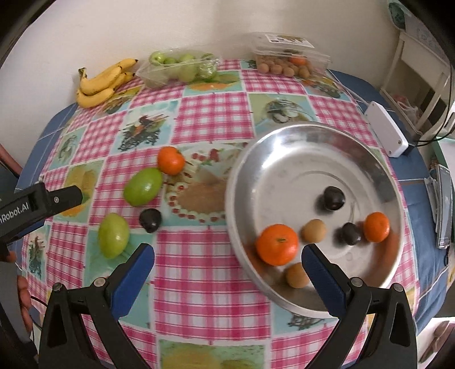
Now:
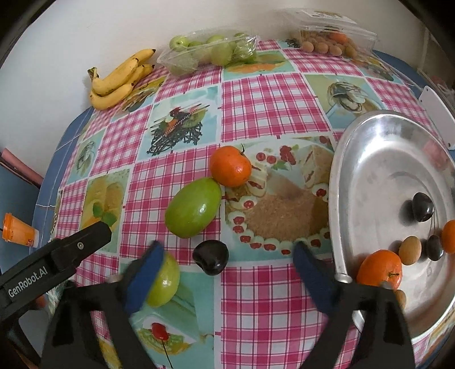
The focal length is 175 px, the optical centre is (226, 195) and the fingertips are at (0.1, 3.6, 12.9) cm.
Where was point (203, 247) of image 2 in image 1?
[145, 212]
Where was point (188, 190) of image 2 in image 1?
[139, 175]
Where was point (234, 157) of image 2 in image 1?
[171, 153]
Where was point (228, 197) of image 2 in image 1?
[168, 183]
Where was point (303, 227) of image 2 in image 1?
[217, 205]
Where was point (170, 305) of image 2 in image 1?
[120, 259]
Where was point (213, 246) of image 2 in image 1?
[151, 212]
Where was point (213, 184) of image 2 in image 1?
[157, 172]
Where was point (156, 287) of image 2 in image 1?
[110, 239]
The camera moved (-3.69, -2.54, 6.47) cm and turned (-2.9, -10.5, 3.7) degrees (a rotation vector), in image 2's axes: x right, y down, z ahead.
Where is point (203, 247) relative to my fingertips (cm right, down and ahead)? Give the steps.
Match in image 1: (145, 212)
Lens distortion: small
Corrected for the turn = (145, 212) rotated by (2.9, 10.5, -3.7) degrees = (182, 206)
Disparity in y = 206 − 247 = -41 px
Pixels from centre = 206 − 195 = 11 px
Depth = (focal length × move down − pixels from centre × move ahead) ÷ disparity = (175 × (-2.54) − 11 × 6.47) ÷ (-41) = (-444.5 − 71.17) ÷ (-41) = -515.67 ÷ (-41) = 12.6 cm
Right of the camera ≈ -1.8 cm
Down from the camera ≈ 3.9 cm
From the fingertips = (right, down, depth) − fingertips = (-1.8, 3.9, 12.6) − (0.1, 3.6, 12.9) = (-1.9, 0.3, -0.3) cm
Is that point where the fingertips would close? yes
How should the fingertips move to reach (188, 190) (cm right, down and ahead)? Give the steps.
Match in image 1: (139, 175)
Lens distortion: too large to triangulate
Depth ≈ 13.5 cm
Right of the camera = (x − centre x) × depth ÷ focal length = (188 − 226) × 13.5 ÷ 175 = -2.9 cm
Down from the camera = (y − centre y) × depth ÷ focal length = (190 − 195) × 13.5 ÷ 175 = -0.4 cm
From the fingertips = (right, down, depth) − fingertips = (-2.9, -0.4, 13.5) − (0.1, 3.6, 12.9) = (-3.0, -4.0, 0.6) cm
Is that point where the fingertips would close? no
